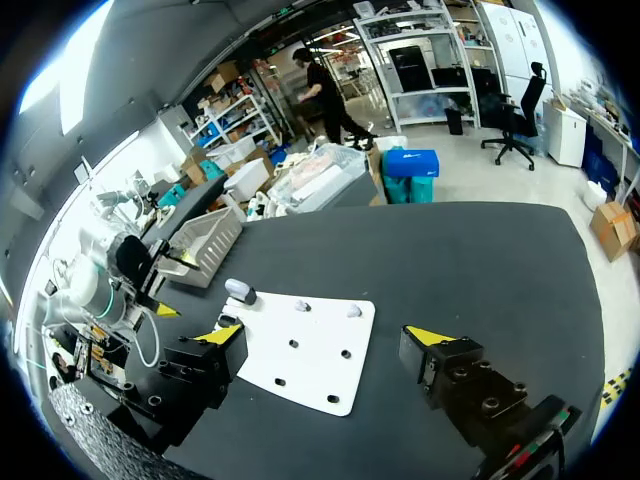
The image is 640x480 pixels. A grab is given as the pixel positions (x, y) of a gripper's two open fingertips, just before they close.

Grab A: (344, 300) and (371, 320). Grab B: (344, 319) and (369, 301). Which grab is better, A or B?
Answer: A

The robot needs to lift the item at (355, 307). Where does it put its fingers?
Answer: [[346, 306], [365, 317]]

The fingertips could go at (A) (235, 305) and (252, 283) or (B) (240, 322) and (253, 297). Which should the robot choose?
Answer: A

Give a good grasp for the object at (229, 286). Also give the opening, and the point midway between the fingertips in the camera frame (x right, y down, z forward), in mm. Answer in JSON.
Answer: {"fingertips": [[237, 305], [248, 283]], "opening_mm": 46, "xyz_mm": [-147, 78, 354]}

